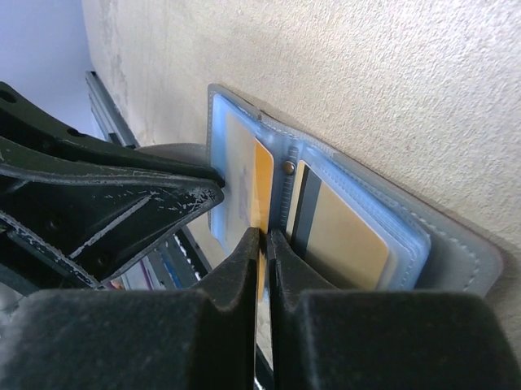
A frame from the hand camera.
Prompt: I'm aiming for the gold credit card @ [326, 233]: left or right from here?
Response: right

